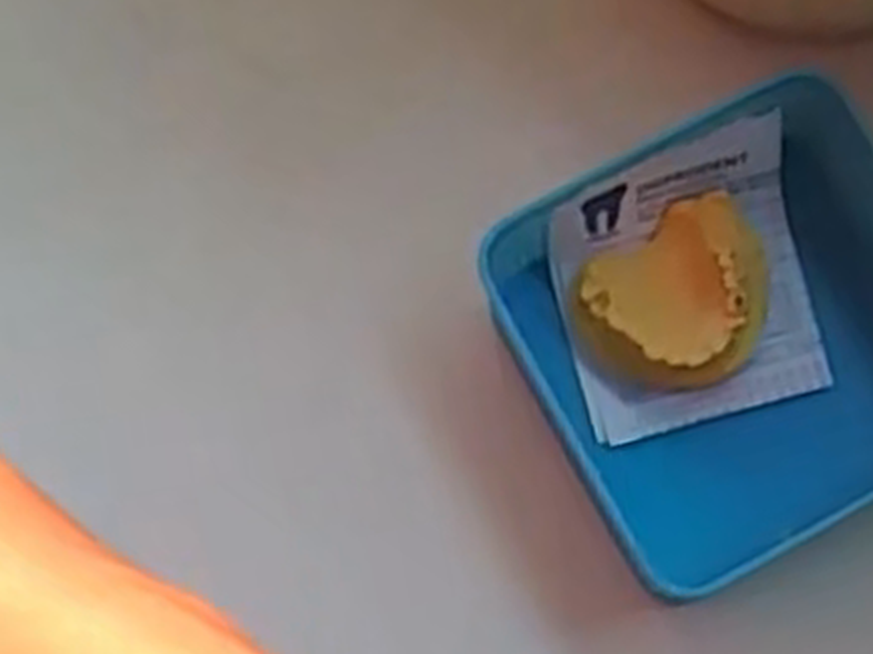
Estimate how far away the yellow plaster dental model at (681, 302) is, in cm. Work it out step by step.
Edges: (680, 198), (680, 390)
Real size: about 6.4 cm
Size in the image = 390 - 198 = 192 px
Focal length: about 1460 px
Depth = focal length * real size / size in the image = 1460 * 6.4 / 192 = 48.7 cm
